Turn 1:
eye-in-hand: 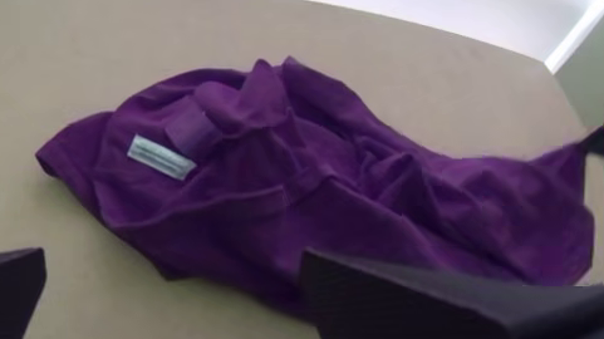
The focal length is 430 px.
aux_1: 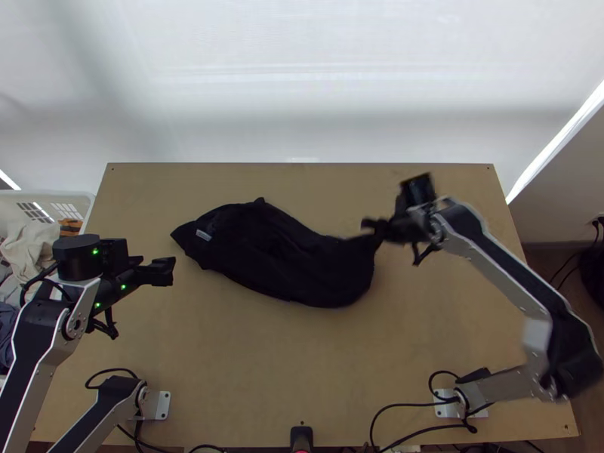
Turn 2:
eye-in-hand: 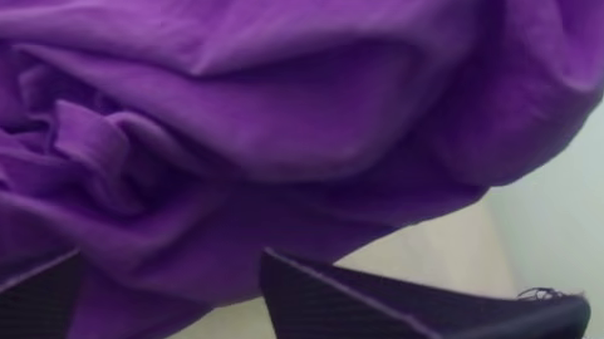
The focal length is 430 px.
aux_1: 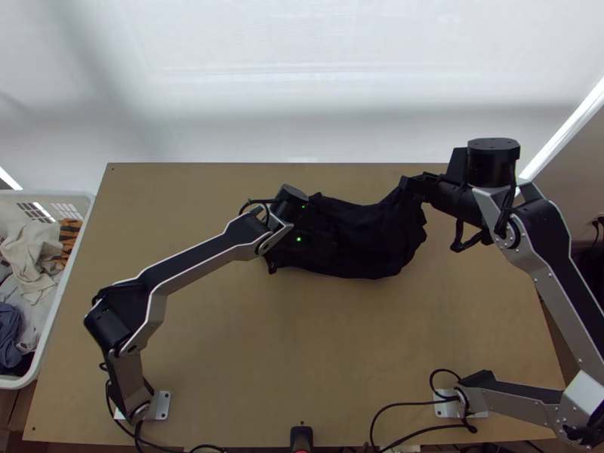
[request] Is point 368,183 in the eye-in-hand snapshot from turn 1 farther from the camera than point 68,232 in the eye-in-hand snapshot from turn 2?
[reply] yes
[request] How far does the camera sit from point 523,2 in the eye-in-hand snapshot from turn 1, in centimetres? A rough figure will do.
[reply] 79 centimetres
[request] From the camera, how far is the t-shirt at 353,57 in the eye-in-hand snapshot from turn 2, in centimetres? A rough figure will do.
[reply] 16 centimetres
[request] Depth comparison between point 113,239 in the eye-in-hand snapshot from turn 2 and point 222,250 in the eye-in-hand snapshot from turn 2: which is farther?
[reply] point 222,250 in the eye-in-hand snapshot from turn 2
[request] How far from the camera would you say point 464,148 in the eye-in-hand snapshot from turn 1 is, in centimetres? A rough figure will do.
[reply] 53 centimetres
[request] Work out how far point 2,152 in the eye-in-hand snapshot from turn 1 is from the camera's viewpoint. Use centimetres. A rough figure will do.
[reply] 28 centimetres
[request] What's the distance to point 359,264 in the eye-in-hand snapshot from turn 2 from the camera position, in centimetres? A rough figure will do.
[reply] 34 centimetres
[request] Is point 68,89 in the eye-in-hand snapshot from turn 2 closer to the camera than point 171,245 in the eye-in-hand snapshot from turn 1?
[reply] yes
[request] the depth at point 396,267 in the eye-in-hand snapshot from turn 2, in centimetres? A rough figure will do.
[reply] 38 centimetres
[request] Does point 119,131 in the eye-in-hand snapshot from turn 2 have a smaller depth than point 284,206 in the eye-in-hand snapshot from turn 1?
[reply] yes
